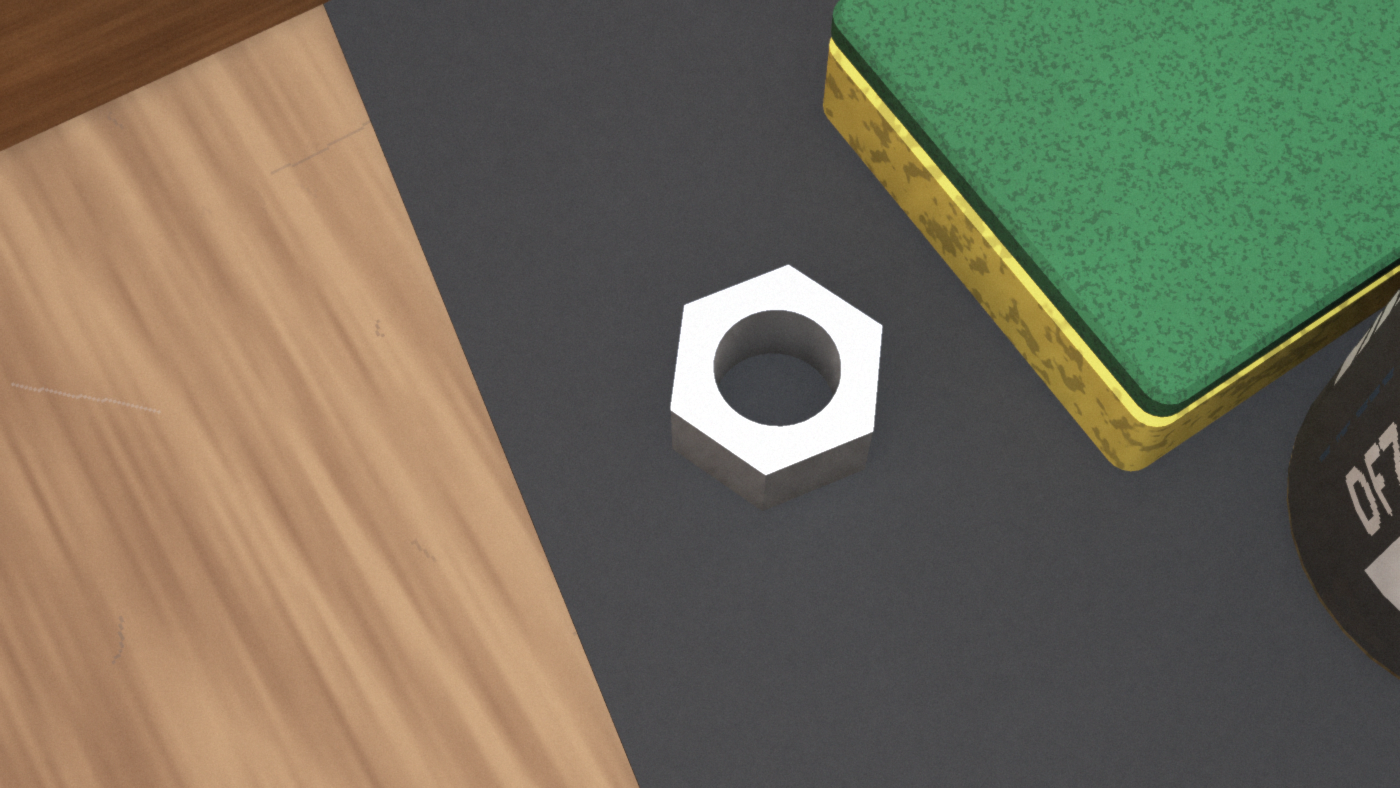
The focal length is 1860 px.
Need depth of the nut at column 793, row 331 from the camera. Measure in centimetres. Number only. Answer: 24.7
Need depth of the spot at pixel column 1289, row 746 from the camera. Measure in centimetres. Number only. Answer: 23.2
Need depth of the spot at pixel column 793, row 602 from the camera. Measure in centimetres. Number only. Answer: 24.0
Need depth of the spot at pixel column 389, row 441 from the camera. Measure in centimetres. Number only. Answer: 25.2
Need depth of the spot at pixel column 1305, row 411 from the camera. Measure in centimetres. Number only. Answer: 25.0
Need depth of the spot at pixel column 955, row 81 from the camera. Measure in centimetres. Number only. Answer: 24.2
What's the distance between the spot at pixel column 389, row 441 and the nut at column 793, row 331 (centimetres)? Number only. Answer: 5.6
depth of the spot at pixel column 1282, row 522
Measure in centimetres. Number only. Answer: 24.4
